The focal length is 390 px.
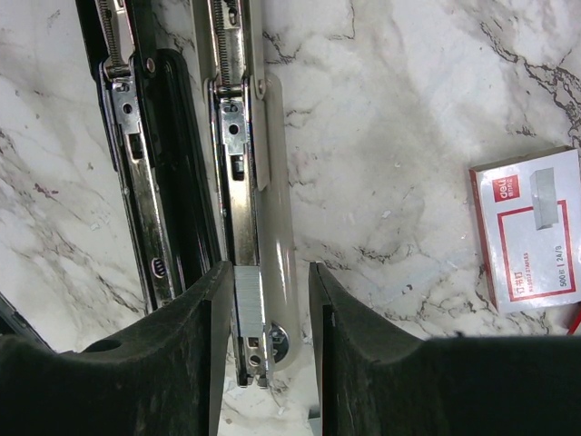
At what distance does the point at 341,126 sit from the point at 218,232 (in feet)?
0.264

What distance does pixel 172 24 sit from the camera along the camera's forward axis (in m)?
0.177

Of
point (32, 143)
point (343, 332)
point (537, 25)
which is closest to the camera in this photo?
point (343, 332)

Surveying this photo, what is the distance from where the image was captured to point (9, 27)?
18.9 cm

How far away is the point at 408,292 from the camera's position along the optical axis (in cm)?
19.7

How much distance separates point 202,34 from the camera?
0.519 ft

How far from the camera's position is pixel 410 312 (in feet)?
0.655

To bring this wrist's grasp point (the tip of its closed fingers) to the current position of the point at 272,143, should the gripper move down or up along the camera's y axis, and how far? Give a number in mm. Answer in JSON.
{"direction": "up", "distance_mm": 53}

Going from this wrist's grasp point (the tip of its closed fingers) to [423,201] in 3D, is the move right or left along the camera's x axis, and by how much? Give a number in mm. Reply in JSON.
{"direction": "right", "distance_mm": 68}

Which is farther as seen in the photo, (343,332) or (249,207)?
(249,207)

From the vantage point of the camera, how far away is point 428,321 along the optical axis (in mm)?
200

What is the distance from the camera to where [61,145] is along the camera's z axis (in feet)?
0.666

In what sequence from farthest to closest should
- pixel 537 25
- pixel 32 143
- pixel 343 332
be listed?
pixel 32 143
pixel 537 25
pixel 343 332

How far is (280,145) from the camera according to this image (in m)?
0.182

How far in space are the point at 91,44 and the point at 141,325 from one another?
4.99 inches

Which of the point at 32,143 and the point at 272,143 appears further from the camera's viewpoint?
the point at 32,143

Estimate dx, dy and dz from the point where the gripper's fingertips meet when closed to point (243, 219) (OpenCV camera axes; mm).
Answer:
(-13, -19, 21)

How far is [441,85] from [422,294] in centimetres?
9.8

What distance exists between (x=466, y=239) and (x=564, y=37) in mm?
90

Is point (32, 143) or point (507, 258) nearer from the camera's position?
point (507, 258)

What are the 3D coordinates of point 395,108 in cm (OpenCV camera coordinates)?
(4.6, -4.8, 17.3)

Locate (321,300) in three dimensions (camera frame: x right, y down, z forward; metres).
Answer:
(0.008, 0.021, 0.103)

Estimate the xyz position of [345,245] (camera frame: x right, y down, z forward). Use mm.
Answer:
(27, 14, 195)

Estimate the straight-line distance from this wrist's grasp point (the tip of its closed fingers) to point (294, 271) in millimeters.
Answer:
53

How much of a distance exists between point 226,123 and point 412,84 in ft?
0.265

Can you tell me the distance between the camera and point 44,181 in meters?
0.211
